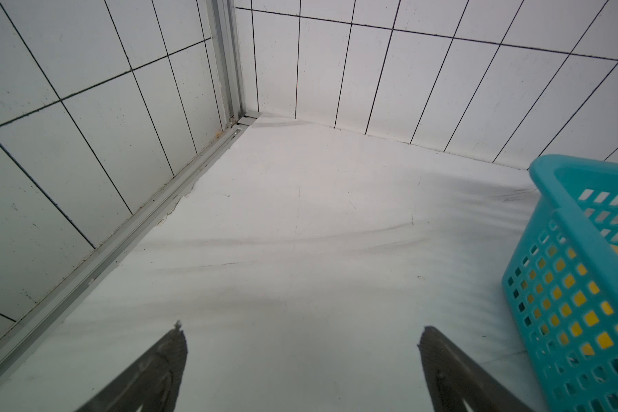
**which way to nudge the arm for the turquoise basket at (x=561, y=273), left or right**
Right

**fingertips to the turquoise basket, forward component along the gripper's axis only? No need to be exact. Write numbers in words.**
Five centimetres

